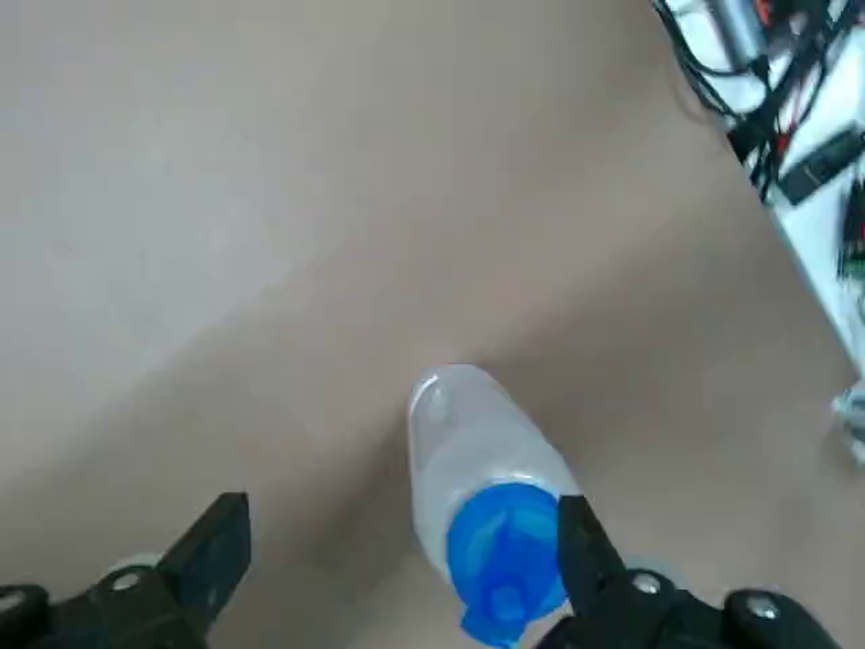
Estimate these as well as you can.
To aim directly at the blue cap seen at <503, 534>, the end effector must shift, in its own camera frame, down.
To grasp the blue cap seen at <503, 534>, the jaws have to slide right.
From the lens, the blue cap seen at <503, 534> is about two hundred twenty-five millimetres away.
